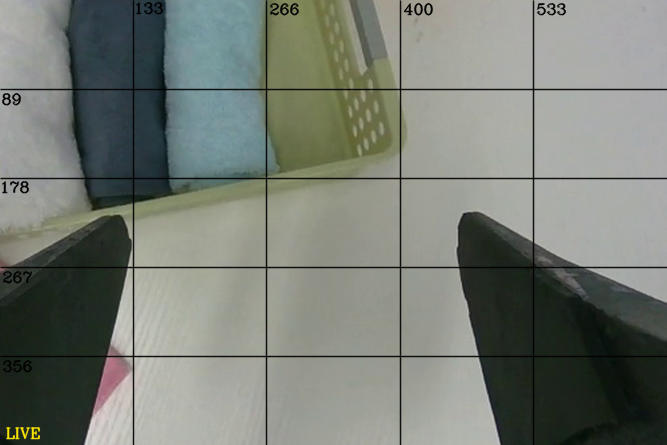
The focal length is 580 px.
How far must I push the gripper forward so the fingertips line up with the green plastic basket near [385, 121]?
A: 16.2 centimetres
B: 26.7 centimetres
A

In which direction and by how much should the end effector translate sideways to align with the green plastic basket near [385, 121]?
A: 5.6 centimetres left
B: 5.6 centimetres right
B

